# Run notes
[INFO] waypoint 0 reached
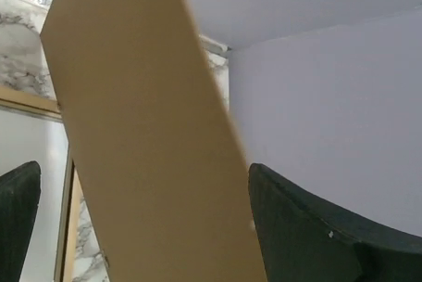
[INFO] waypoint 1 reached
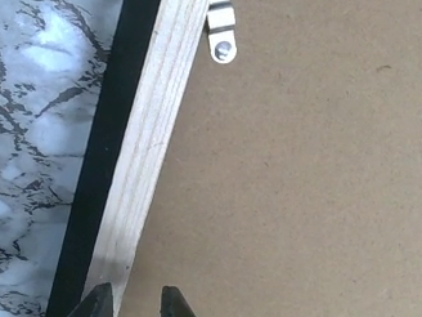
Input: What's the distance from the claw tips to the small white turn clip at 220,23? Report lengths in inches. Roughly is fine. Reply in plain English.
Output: The small white turn clip at 220,23 sits 3 in from the gripper's fingertips.
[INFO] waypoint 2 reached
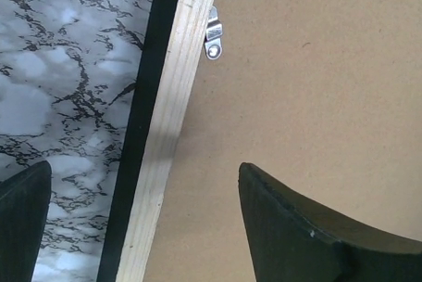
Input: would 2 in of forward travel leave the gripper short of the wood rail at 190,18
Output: No
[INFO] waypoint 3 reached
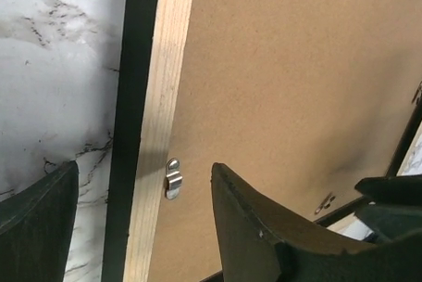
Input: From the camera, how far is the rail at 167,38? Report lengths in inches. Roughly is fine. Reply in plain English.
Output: The scene depth at the rail at 167,38 is 5 in.
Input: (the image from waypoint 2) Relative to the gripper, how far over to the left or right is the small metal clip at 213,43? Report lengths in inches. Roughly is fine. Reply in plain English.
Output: I need to move sideways to line up with the small metal clip at 213,43, and the move is 1 in right.
